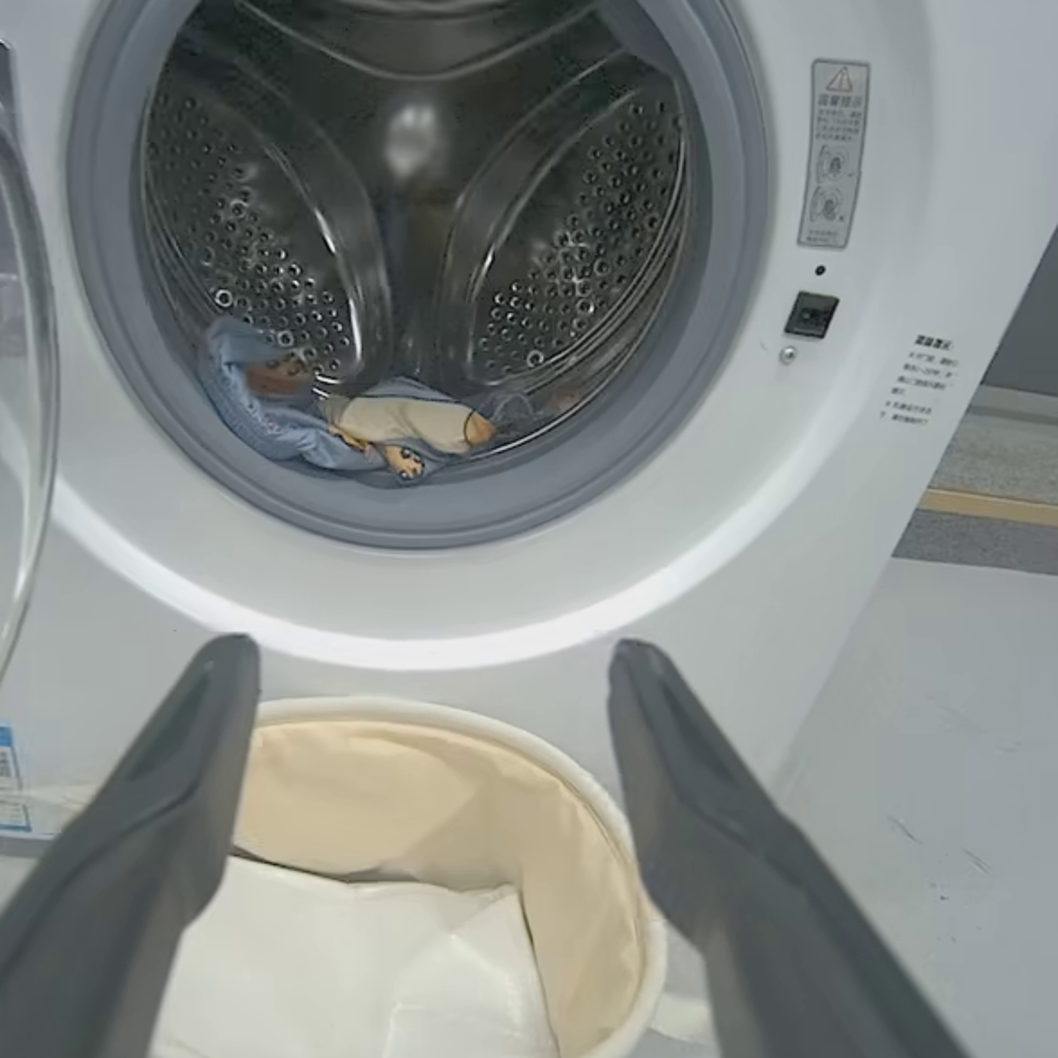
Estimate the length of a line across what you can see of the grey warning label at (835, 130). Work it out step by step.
Physical span ≈ 8.1 cm
Edges: (826, 247), (842, 60)
Apparent span = √((842 − 826)² + (247 − 60)²) = 188 px
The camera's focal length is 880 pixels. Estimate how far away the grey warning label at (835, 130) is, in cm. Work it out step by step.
Distance = focal length × physical span / apparent span = 880 × 8.1 / 188 = 37.9 cm
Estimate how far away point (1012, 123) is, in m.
0.38
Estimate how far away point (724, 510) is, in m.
0.51
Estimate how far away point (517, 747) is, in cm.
54.5
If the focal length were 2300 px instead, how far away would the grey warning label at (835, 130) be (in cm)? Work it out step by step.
Distance = focal length × physical span / apparent span = 2300 × 8.1 / 188 = 99.1 cm
